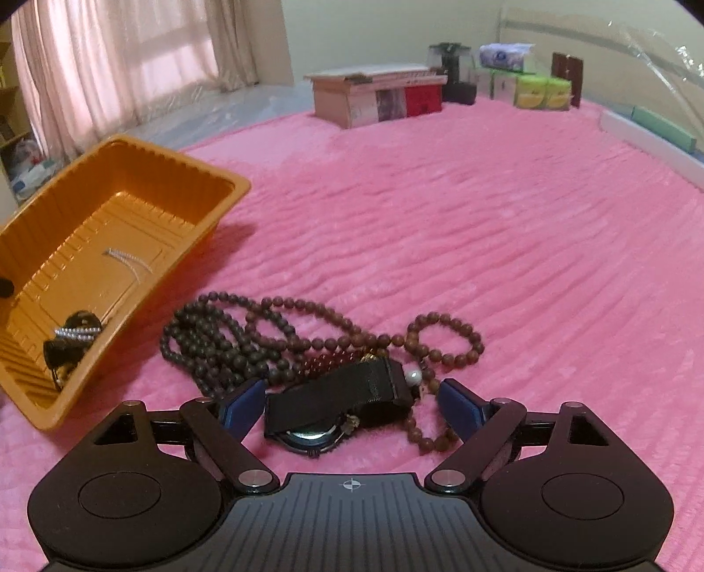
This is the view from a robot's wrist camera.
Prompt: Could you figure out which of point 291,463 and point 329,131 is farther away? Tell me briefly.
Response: Point 329,131 is the farther one.

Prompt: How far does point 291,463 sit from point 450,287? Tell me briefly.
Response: Around 153 mm, point to point.

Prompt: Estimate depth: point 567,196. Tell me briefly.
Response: I'd say 302 mm.

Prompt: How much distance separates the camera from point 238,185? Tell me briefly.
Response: About 265 mm.

